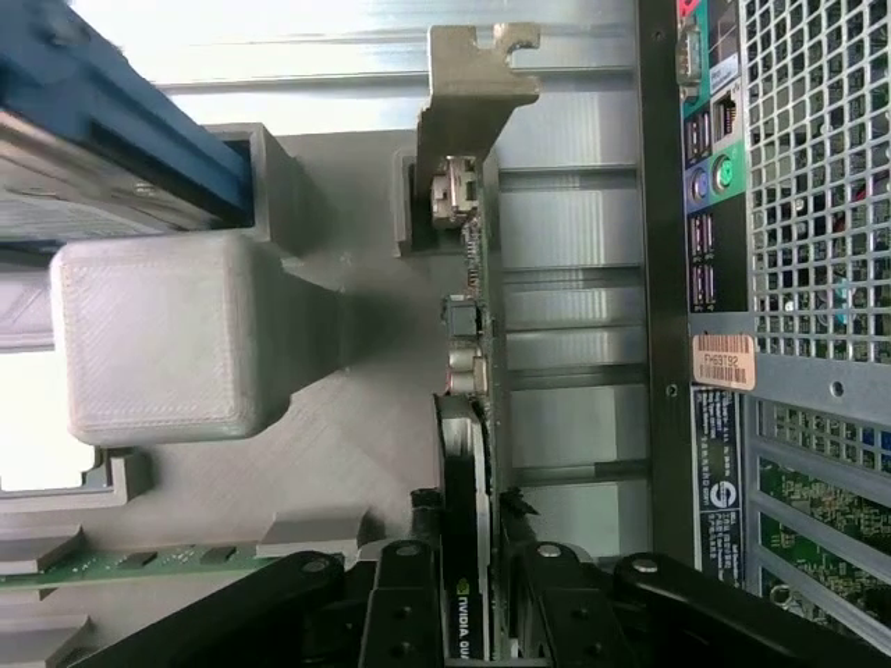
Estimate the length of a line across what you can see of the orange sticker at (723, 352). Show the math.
Real size ~ 1.8 cm
Opposite edges: (723, 334), (723, 387)
Apparent size = 387 - 334 = 53 px
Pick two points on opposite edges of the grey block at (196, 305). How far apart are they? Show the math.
Real size ~ 2.9 cm
Opposite edges: (191, 233), (206, 440)
Apparent size = sqrt((206 - 191)**2 + (440 - 233)**2) = 208 px
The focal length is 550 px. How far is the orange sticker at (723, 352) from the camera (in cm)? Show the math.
Distance from the camera = focal length * real size / apparent size = 550 * 1.8 / 53 = 18.7 cm
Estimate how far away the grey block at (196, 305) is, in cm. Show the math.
Distance from the camera = focal length * real size / apparent size = 550 * 2.9 / 208 = 7.7 cm
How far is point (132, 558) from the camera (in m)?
0.202
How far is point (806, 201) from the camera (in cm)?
14.1
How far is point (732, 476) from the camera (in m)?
0.208
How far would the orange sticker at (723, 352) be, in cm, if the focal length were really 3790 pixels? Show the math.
Distance from the camera = focal length * real size / apparent size = 3790 * 1.8 / 53 = 128.7 cm
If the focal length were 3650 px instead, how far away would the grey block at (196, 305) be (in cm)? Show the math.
Distance from the camera = focal length * real size / apparent size = 3650 * 2.9 / 208 = 50.9 cm
